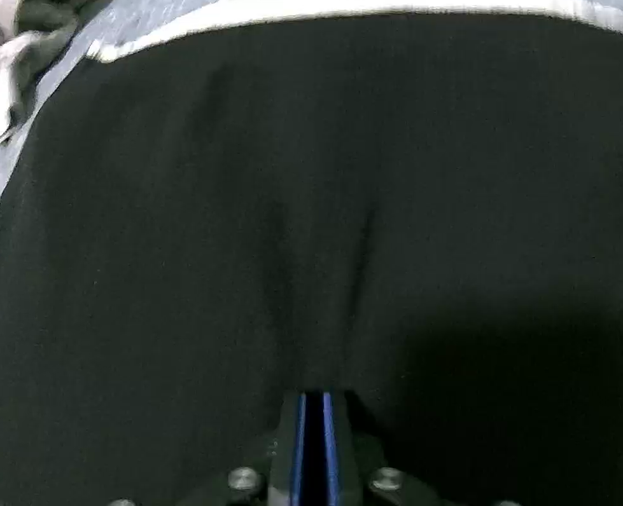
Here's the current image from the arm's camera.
Question: Compare the depth of the point at (189, 161) and the point at (454, 240); which is closer to the camera?
Answer: The nearer one is the point at (454, 240).

Question: Compare the depth of the point at (540, 405) and the point at (147, 337); which is closer to the camera?
Answer: The nearer one is the point at (540, 405).

Question: If you stretched a string from the point at (28, 327) straight to the point at (540, 405), how long would it be in mm? Roughly is fine.
Answer: About 236 mm, straight-line.

Question: From the camera, how far is the point at (162, 217) in mm? Roughly is fine.
Answer: Maybe 163 mm.

Question: Distance of the point at (28, 327) from the lens in mm? Roughly is fine.
Answer: I'd estimate 170 mm.

Question: Range to the point at (88, 302) in mm? Roughly is fine.
Answer: About 161 mm from the camera.

Question: What's the length of the vector from the point at (88, 302) to the point at (454, 240) in mm? Roughly is fine.
Answer: The distance is about 158 mm.

